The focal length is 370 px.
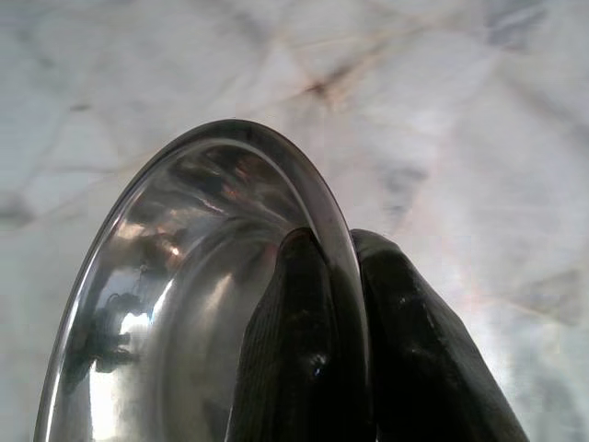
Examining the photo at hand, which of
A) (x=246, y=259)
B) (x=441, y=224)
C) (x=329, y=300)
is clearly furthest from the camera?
(x=441, y=224)

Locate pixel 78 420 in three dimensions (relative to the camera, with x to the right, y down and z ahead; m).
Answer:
(-0.097, 0.091, 0.166)

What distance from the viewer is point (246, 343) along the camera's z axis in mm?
64

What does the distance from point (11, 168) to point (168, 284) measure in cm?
77.0

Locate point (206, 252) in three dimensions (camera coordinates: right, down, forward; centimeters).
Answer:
(-4.2, 1.7, 18.0)

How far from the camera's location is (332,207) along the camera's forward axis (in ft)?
0.27

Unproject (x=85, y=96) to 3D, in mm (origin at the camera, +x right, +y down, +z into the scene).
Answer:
(-431, -249, 762)

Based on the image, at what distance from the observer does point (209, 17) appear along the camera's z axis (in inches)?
31.29

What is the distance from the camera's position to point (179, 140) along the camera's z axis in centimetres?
15.0

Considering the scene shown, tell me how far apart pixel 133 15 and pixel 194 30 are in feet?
0.46

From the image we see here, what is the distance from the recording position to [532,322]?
618mm

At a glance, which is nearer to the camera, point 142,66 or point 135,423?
point 135,423

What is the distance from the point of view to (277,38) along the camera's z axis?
0.78 meters

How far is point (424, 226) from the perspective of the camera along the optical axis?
0.67 meters

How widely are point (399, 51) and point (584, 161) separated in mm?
425

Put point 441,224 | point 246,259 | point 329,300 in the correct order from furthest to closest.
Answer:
point 441,224 → point 246,259 → point 329,300

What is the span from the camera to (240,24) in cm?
78.8

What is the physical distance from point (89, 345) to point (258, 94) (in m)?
0.65

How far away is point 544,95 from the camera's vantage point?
74.7cm

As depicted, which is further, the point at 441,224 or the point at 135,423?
the point at 441,224

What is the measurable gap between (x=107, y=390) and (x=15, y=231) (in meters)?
0.73

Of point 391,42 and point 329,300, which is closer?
point 329,300

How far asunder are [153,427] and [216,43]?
77.3 cm
